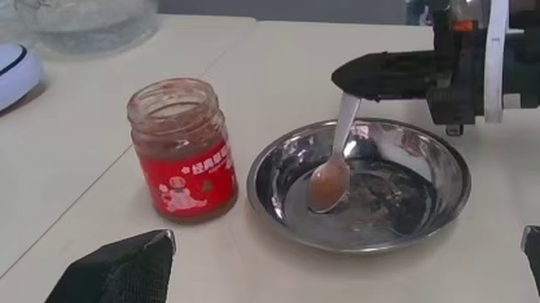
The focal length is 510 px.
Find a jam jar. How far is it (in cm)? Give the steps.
Position in the image: (176, 119)
Edge pixels: (168, 79), (196, 220)
Apparent size = sqrt((196 - 168)**2 + (220 - 79)**2) = 144 px
Physical size ~ 9.0 cm
Depth = focal length * physical size / apparent size = 510 * 9.0 / 144 = 31.9 cm
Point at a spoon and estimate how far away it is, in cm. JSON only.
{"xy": [329, 180], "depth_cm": 33.5}
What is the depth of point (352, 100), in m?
0.350
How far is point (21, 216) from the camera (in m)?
0.355
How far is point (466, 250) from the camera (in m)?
0.301
